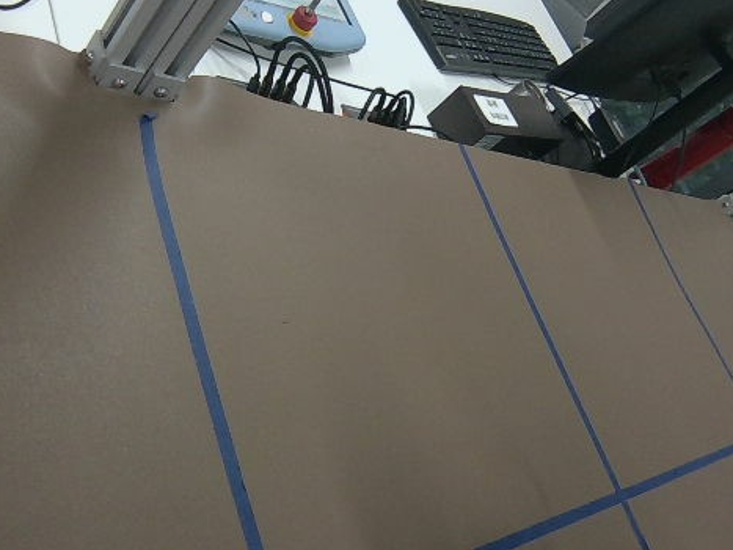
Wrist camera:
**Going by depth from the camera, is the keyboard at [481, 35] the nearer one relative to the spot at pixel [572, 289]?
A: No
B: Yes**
A

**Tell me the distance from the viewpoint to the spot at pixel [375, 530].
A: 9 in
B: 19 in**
B

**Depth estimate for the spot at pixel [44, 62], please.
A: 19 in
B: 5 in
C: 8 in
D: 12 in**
A

